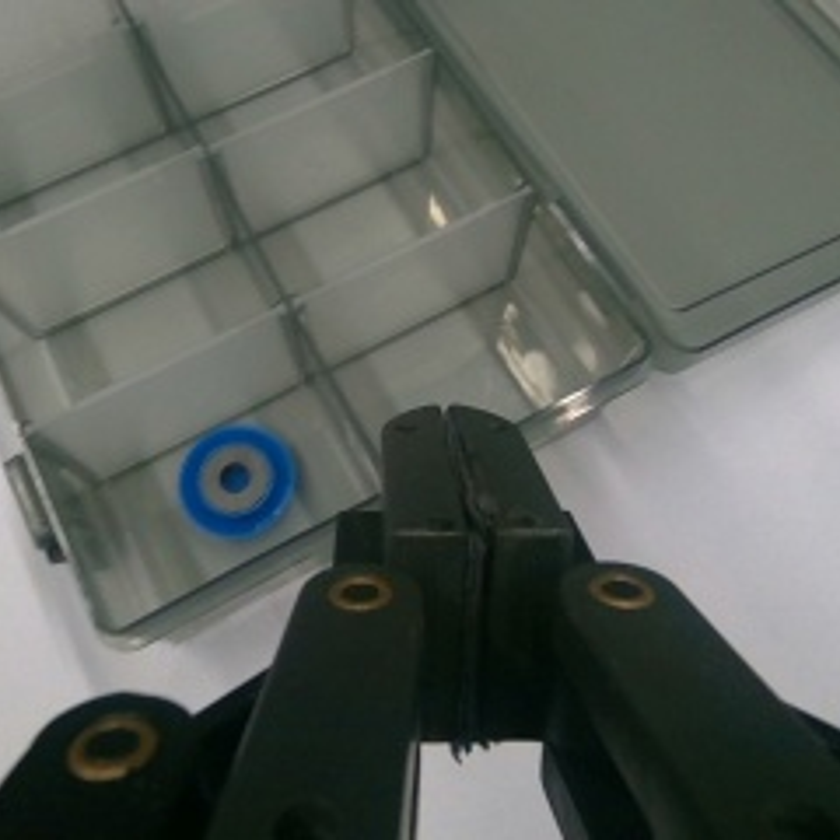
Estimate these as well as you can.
Which way the lid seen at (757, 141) moves to reach the blue disc, left or right in the image: left.
Considering only the image's vertical axis, the way the lid lies from the blue disc is up.
